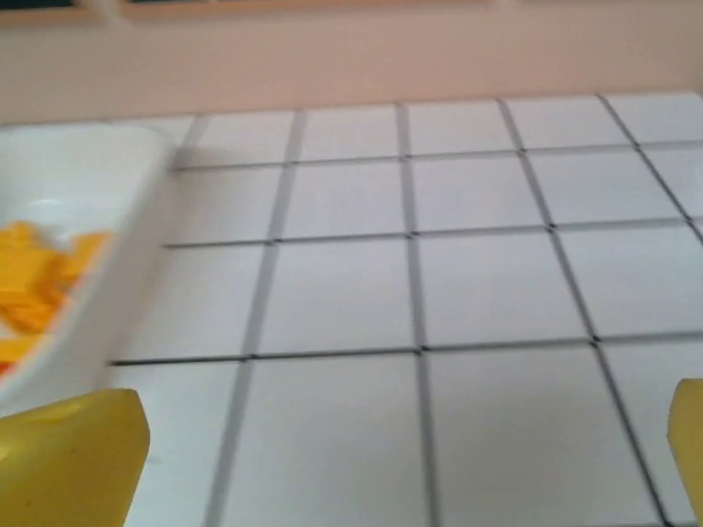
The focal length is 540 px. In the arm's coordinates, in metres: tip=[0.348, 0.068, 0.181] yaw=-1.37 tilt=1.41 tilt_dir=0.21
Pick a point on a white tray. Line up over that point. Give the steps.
White tray: at (96, 177)
Going straight down, the gripper lands: below the image
Error right in the image ~ -0.238 m
Error up in the image ~ 0.294 m
Image right, in the arm's axes = (cos(yaw), sin(yaw)) = (cos(-1.37), sin(-1.37)) = (0.199, -0.980)
Image up, in the arm's axes = (-sin(yaw), cos(yaw)) = (0.980, 0.199)
Move = error right * image right + error up * image up = -0.238 * (0.199, -0.980) + 0.294 * (0.980, 0.199) = (0.241, 0.292) m
Target = tip + move = (0.348, 0.068) + (0.241, 0.292) = (0.589, 0.360) m
Distance to move = sqrt(0.241**2 + 0.292**2) = 0.379 m
Lined up to begin with (within 0.02 m)? 0.379 >= 0.02, so no
